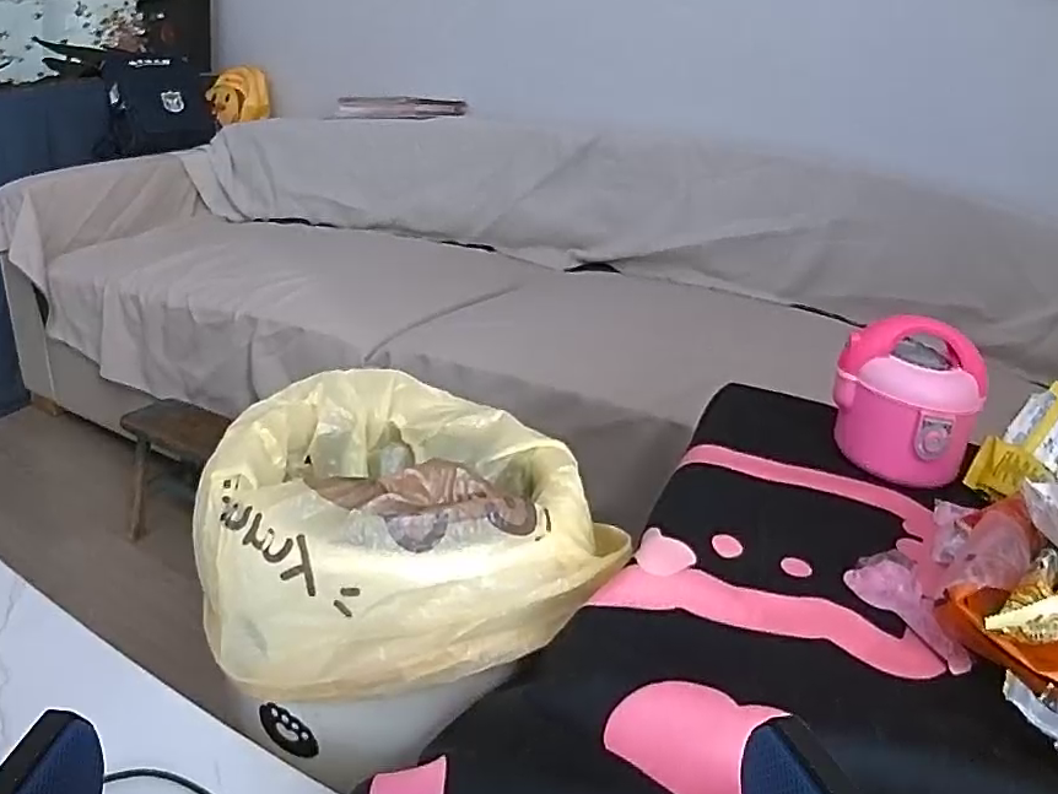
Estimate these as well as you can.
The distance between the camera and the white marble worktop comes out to 49.6 cm.
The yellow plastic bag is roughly 22.7 cm across.
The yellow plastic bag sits 38.1 cm from the camera.
